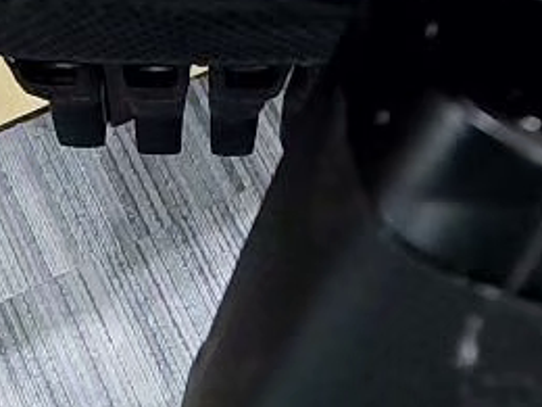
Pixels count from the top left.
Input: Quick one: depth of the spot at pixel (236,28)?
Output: About 7.3cm.
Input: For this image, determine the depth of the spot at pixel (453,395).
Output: About 6.4cm.
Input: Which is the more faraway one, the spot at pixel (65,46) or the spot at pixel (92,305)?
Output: The spot at pixel (92,305).
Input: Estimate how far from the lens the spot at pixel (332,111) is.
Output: About 6.3cm.
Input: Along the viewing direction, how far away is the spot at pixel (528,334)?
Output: About 6.1cm.
